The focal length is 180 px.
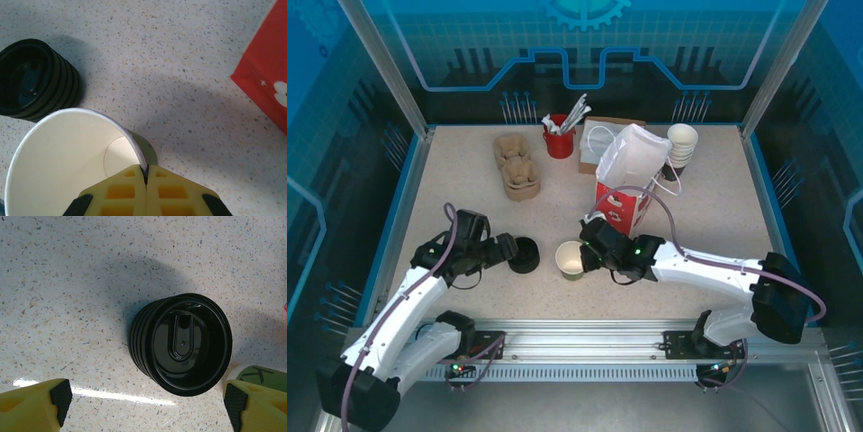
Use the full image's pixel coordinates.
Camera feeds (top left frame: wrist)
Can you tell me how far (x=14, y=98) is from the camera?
0.653 ft

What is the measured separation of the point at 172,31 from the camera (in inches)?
9.09

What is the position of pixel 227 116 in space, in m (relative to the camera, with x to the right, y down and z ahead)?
(0.093, 0.007, 0.195)

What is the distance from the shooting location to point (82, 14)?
0.890 feet

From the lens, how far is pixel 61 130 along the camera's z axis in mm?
118

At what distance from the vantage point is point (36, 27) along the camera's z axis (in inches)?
11.38

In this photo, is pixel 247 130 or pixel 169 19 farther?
pixel 169 19

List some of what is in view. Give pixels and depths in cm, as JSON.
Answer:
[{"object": "cup", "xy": [67, 157], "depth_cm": 13.6}]

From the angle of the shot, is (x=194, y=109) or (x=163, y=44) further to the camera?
(x=163, y=44)

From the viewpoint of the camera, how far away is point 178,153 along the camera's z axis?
0.653ft

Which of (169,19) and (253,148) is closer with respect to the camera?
(253,148)

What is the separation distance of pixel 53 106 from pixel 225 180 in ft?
0.659

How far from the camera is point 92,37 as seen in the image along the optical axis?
258 mm

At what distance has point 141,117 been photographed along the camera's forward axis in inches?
8.55

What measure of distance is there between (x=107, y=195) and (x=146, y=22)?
23.4 centimetres

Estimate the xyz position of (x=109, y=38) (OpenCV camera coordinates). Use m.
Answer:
(-0.050, -0.102, 0.251)

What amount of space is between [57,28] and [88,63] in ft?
0.293

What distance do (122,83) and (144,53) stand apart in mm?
49
